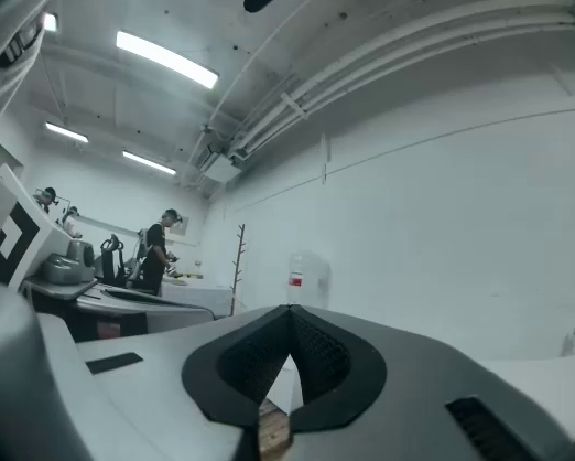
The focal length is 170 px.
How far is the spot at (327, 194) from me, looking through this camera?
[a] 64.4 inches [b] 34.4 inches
[a] 64.4 inches
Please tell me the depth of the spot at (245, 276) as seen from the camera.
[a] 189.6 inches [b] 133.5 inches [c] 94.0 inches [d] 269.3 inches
[c] 94.0 inches
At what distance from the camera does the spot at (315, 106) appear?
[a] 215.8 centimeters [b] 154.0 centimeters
[b] 154.0 centimeters
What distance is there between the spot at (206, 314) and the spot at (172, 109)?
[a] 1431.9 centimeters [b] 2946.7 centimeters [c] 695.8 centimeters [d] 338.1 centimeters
[d] 338.1 centimeters
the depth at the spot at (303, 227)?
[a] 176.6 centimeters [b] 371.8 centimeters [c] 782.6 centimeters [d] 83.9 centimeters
[a] 176.6 centimeters
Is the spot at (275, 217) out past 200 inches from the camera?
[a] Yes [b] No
[b] No
